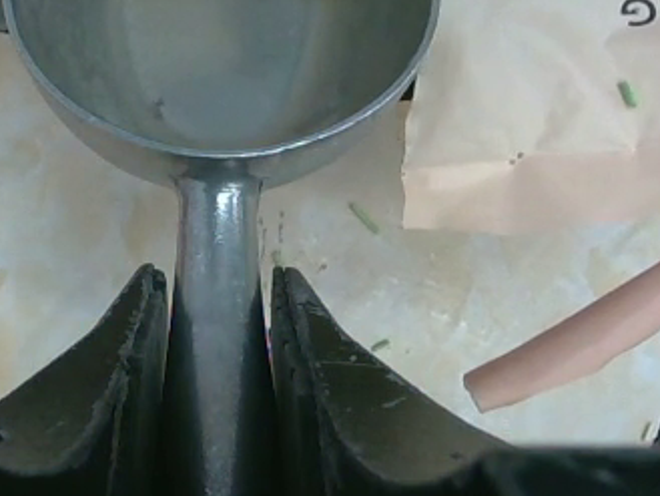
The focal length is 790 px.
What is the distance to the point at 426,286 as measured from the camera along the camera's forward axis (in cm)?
25.8

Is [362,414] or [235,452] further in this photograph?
[235,452]

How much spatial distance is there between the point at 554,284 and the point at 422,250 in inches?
1.72

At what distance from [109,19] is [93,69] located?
0.051 ft

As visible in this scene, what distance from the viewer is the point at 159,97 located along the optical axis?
163 millimetres

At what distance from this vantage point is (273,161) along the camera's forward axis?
0.431ft

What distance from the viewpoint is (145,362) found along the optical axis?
0.101m

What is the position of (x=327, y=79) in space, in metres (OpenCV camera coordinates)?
(-0.001, -0.035, 0.163)

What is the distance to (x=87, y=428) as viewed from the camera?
77 millimetres

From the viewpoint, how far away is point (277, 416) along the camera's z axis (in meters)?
0.121

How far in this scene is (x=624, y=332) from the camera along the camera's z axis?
155mm

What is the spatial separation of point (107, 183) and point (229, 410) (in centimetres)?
14.6

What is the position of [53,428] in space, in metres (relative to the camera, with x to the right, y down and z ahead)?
(-0.028, 0.018, 0.077)

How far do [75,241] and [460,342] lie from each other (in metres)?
0.127

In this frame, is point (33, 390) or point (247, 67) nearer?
point (33, 390)

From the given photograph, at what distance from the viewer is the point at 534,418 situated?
0.264 meters

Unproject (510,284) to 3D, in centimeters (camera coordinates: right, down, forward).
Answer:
(5.7, 1.1, 26.2)

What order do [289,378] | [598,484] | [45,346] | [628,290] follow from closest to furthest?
[598,484] < [289,378] < [628,290] < [45,346]

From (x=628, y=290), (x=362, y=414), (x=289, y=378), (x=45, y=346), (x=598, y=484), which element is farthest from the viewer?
(x=45, y=346)

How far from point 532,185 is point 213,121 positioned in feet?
0.219

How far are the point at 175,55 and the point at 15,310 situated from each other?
0.390 ft

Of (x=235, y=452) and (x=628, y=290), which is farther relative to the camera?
(x=628, y=290)

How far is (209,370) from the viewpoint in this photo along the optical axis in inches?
4.72
